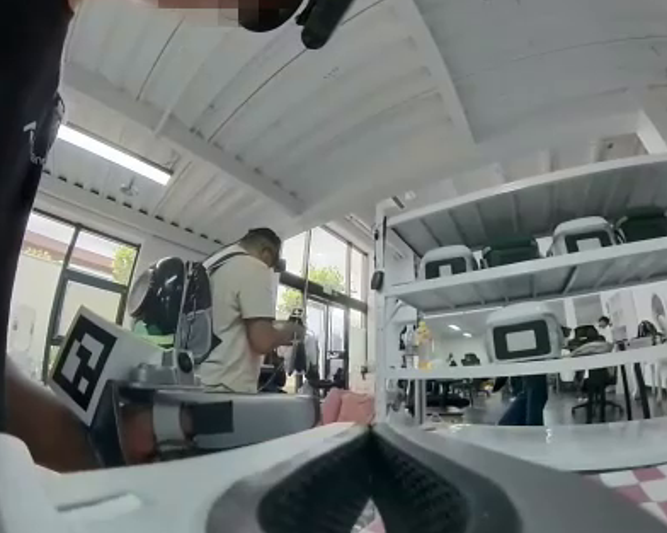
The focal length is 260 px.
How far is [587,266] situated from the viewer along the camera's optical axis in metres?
0.836

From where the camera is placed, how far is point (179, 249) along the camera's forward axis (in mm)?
4139

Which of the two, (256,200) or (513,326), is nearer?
(513,326)

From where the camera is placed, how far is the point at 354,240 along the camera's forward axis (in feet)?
26.366

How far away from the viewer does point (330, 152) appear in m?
2.533

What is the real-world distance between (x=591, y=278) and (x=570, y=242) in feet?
0.911

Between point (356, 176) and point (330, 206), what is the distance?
43.9 centimetres

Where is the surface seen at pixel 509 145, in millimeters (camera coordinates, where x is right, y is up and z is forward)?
(1419, 1051, 1758)

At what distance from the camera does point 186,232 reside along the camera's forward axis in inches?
162.50

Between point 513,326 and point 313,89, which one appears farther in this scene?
point 313,89

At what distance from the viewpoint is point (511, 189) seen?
1.118 m

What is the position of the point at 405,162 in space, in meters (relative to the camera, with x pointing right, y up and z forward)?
(0.675, 1.019, 2.360)

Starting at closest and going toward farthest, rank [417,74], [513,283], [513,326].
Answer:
[513,326] < [513,283] < [417,74]

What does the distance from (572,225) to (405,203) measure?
546.9cm

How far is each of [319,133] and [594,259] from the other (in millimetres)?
2318

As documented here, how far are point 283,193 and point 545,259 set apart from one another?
279.9cm

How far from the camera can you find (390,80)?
5.740ft

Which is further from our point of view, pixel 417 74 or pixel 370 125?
pixel 370 125

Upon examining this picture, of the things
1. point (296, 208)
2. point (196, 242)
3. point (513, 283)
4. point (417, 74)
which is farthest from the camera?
point (196, 242)

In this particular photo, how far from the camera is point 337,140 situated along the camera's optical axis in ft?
7.800

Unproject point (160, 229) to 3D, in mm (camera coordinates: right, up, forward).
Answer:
(-2742, 629, 3803)

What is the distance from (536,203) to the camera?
117.3 cm

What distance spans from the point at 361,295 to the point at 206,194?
577.0 cm
